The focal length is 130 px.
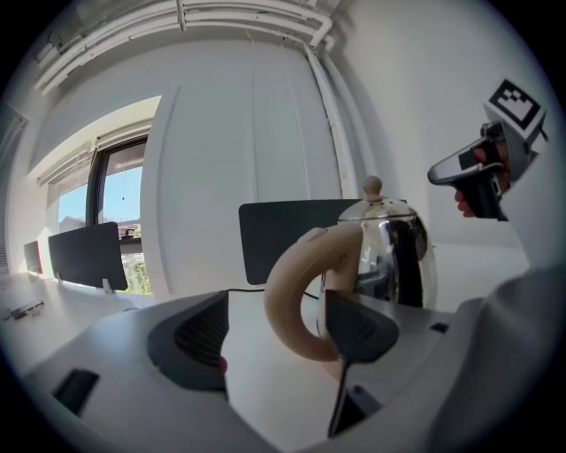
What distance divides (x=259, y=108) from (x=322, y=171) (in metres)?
0.517

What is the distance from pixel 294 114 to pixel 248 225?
0.775 meters

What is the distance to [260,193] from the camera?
2.004 ft

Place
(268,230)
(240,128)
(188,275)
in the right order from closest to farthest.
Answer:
(268,230) < (188,275) < (240,128)

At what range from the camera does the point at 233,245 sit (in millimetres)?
566

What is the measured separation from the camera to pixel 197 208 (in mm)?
520

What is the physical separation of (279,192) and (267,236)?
0.337m

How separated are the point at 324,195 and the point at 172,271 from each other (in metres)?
0.846

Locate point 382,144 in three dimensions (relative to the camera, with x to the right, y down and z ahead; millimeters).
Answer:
(793, -659, 818)

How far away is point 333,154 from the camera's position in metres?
0.758

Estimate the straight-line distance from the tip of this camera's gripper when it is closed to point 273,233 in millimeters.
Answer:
266

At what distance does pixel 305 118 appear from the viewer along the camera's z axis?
69.8 centimetres

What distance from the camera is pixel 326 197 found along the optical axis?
730 mm

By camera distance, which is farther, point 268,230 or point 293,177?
point 293,177

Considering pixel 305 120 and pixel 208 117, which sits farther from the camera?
pixel 305 120

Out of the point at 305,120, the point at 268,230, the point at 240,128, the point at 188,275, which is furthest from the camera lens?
the point at 305,120

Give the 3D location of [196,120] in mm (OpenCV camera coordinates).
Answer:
(-438, -543, 502)

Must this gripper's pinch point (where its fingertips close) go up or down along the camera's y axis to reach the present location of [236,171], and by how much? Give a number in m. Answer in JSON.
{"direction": "up", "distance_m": 0.313}

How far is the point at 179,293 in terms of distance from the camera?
477 millimetres

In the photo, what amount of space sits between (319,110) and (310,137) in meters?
0.294

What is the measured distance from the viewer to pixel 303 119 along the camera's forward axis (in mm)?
695

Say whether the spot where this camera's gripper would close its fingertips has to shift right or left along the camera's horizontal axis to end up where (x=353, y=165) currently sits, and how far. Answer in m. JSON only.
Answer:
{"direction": "right", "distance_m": 0.393}

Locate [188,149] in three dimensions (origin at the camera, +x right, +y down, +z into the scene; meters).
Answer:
(-0.442, -0.368, 0.499)

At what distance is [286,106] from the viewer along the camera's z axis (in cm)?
65.9

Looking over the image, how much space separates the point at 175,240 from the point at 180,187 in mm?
234

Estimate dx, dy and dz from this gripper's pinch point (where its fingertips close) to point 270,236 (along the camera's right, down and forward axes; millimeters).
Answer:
(-43, -27, 259)

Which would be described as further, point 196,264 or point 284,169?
point 284,169
